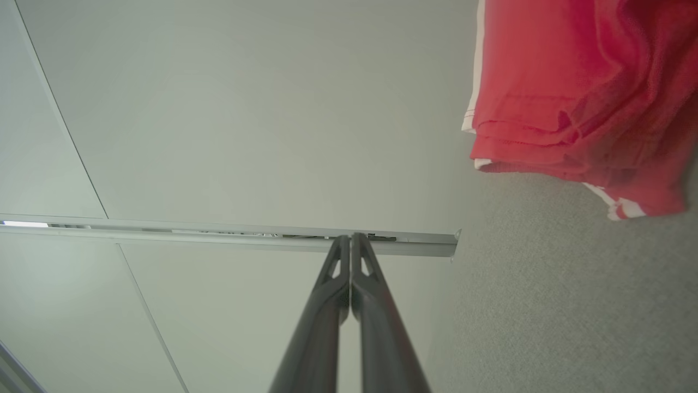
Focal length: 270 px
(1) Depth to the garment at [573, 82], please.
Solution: I'd estimate 14.3 cm.
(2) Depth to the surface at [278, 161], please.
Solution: I'd estimate 67.6 cm.
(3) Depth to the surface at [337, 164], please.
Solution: I'd estimate 67.4 cm.
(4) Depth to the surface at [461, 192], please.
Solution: I'd estimate 70.0 cm.
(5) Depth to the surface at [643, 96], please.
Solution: I'd estimate 11.8 cm.
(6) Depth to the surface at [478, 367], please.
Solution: I'd estimate 28.3 cm.
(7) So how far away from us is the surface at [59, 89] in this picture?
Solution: About 61.0 cm from the camera.
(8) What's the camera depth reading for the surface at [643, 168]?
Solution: Close to 12.0 cm.
